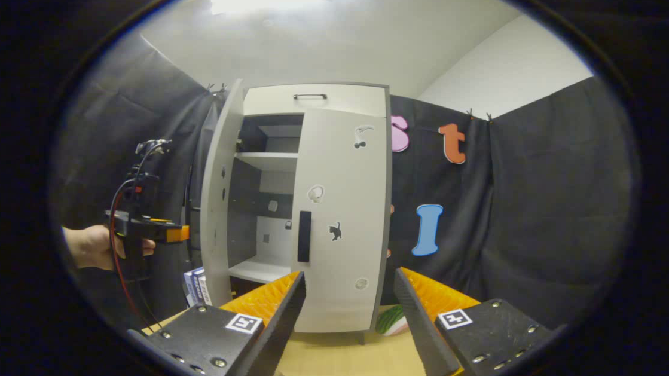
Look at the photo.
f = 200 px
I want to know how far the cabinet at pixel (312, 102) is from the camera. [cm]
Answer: 60.6 centimetres.
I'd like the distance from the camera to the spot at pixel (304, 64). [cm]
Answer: 180.3 centimetres.
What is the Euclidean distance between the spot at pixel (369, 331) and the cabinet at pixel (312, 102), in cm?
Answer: 90.1 centimetres.
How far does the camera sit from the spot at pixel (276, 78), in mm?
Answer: 2043 millimetres.
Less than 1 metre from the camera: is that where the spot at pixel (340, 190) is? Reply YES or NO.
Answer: YES.
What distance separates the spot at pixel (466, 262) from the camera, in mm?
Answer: 850 millimetres.
